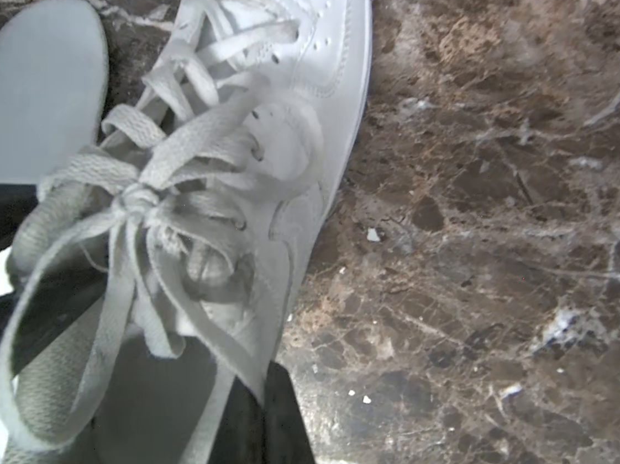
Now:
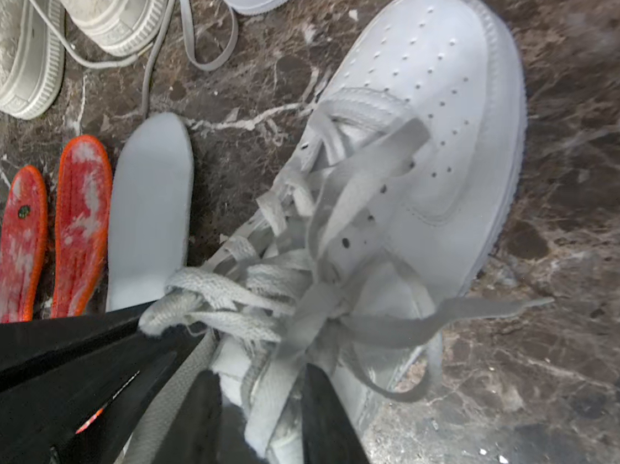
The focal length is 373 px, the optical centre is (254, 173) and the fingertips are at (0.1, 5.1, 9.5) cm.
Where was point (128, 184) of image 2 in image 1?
[10, 75]
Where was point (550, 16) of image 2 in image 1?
[494, 16]
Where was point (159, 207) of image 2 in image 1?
[55, 113]
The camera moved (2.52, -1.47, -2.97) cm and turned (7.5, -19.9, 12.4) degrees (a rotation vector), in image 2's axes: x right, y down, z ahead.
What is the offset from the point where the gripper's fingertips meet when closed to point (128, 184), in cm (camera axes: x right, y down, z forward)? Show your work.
Match in image 1: (10, 75)
Lens distortion: small, but non-square pixels can throw off triangulation
Depth by eye ~ 29.5 cm
Right of the camera = (x - centre x) * depth / focal length = (128 - 254) * 29.5 / 373 = -10.0 cm
Down from the camera = (y - centre y) * depth / focal length = (184 - 173) * 29.5 / 373 = 0.9 cm
Offset = (right, down, depth) - fingertips = (-10.0, 0.9, 29.5) - (0.1, 5.1, 9.5) = (-10.1, -4.2, 20.0) cm
If I closed now, would that point be between the fingertips? no
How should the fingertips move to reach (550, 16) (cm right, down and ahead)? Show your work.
Match in image 1: (494, 16)
Lens distortion: small
Without the rotation = (494, 16) rotated by (-7.5, 19.9, -12.4) degrees = (659, -47)
Shift in x = 659 - 550 = 109 px
Pixels from centre = 659 - 254 = 405 px
Depth = (focal length * move right - pixels from centre * move ahead) / shift = (373 * 2.52 - 405 * (-2.97)) / 109 = (939.96 - (-1202.85)) / 109 = 2142.81 / 109 = 19.7 cm
Right of the camera ~ 15.7 cm
Down from the camera ~ -7.7 cm
Offset = (right, down, depth) - fingertips = (15.7, -7.7, 19.7) - (0.1, 5.1, 9.5) = (15.6, -12.8, 10.2) cm
If I closed now, would that point be between the fingertips? no
